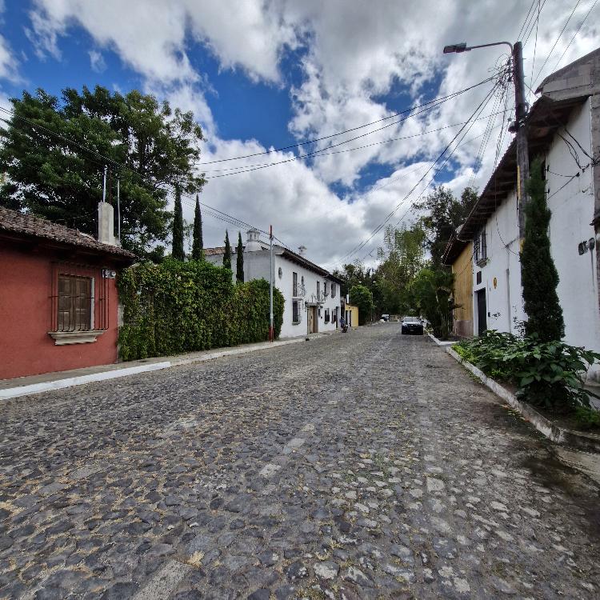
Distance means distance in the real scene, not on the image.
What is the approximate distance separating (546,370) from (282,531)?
4.29 metres

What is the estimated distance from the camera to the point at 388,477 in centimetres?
284

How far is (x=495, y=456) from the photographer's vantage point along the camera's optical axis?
131 inches

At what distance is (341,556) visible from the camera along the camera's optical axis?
1904 millimetres

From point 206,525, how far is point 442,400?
4633 millimetres

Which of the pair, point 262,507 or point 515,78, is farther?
point 515,78

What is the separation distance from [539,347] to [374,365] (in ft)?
17.6

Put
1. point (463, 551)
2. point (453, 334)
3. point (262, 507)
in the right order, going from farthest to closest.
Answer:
point (453, 334), point (262, 507), point (463, 551)

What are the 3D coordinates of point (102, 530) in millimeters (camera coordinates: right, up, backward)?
(-1297, -1507, -2152)

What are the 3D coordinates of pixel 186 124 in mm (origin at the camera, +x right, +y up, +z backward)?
(-8008, 12422, -23234)

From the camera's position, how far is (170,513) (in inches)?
91.6

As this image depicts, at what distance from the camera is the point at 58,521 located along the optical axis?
2.25 m

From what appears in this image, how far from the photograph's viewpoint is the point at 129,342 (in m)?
10.4

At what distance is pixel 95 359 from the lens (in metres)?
9.47

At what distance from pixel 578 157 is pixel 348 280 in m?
55.7

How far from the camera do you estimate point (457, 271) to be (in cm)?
2228

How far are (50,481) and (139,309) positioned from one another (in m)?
8.61

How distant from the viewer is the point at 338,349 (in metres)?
14.9

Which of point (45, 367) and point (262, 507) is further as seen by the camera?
point (45, 367)

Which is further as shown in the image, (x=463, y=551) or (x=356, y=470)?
(x=356, y=470)

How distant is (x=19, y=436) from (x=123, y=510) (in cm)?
270

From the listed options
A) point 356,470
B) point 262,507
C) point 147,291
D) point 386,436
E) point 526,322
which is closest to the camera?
point 262,507

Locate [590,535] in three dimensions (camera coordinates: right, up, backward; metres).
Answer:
(1.87, -1.52, -2.12)
